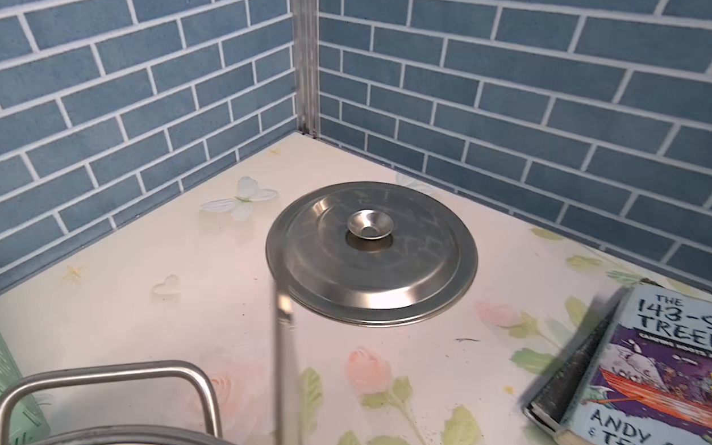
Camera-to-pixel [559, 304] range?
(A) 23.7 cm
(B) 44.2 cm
B
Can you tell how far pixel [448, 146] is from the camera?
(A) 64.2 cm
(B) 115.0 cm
A
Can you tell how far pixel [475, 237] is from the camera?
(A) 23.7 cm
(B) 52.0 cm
B
